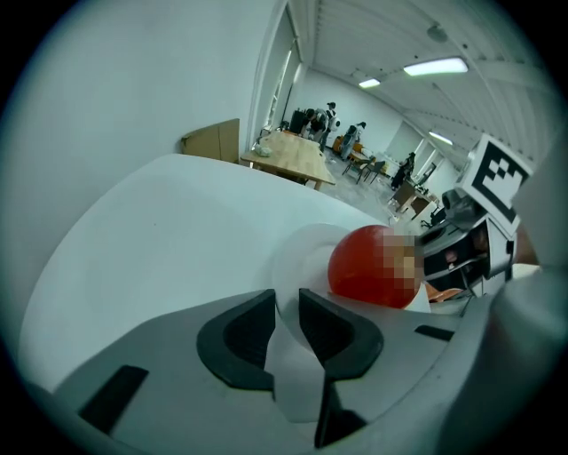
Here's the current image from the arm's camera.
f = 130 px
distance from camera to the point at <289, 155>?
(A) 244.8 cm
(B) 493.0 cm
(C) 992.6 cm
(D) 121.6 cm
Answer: D
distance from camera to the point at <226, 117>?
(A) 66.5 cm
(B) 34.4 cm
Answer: A
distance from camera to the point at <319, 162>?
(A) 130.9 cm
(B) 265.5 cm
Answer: A
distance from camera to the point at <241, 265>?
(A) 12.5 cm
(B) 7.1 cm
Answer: A
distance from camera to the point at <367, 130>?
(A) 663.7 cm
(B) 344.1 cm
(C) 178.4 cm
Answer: B
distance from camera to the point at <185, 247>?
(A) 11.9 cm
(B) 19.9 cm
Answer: A
